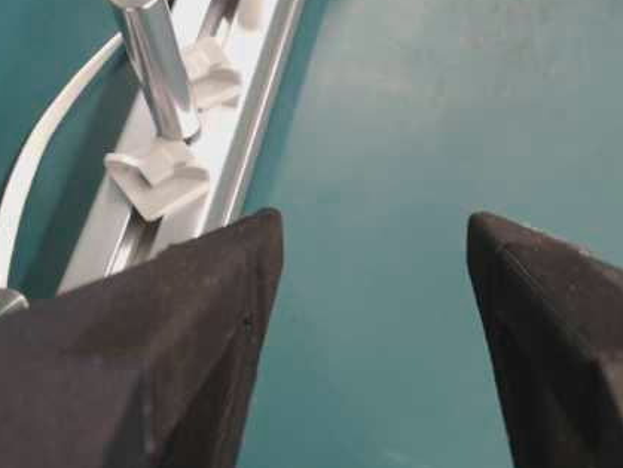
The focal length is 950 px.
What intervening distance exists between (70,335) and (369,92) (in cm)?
20.8

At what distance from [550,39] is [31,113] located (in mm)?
161

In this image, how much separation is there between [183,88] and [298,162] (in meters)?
0.054

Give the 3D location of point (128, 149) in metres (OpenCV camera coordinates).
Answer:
(-0.046, -0.021, 0.240)

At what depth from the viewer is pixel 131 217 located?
23.3 cm

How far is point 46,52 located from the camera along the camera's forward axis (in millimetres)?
299

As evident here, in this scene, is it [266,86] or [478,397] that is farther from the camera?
[266,86]

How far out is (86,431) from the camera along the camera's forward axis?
7.1cm

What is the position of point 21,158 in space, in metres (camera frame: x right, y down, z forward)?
(-0.083, -0.022, 0.272)

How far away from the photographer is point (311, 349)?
24.6 cm

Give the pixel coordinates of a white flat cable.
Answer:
[31,156]

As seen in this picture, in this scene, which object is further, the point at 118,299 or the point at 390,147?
the point at 390,147

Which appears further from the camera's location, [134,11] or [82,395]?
[134,11]

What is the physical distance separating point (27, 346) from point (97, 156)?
0.201 metres

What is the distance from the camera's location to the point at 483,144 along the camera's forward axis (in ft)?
0.898

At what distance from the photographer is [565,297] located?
9.9cm

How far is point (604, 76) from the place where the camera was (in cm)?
28.3

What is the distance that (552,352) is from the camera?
0.316ft
